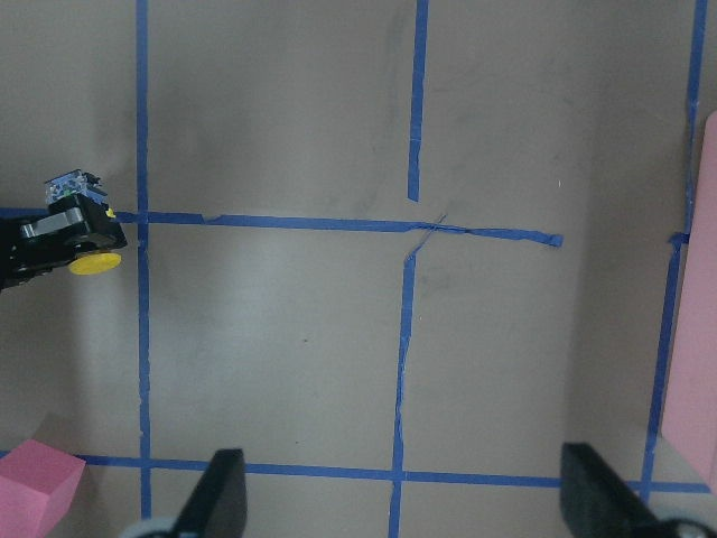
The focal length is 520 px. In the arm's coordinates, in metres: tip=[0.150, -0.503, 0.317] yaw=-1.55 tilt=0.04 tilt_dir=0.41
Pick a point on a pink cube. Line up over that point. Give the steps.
Pink cube: at (40, 475)
Where the gripper would land: (382, 311)
Gap right in the image: about -0.310 m
Gap up in the image: about -0.140 m
Image right, in the arm's axes = (cos(yaw), sin(yaw)) = (cos(-1.55), sin(-1.55)) = (0.021, -1.000)
Image up, in the arm's axes = (-sin(yaw), cos(yaw)) = (1.000, 0.021)
Move = gap right * image right + gap up * image up = -0.310 * (0.021, -1.000) + (-0.140) * (1.000, 0.021) = (-0.147, 0.307) m
Target = tip + move = (0.150, -0.503) + (-0.147, 0.307) = (0.003, -0.196) m
Length of the move = sqrt((-0.147)^2 + 0.307^2) = 0.340 m
Lined up before moving (within 0.02 m)? 0.340 >= 0.02, so no
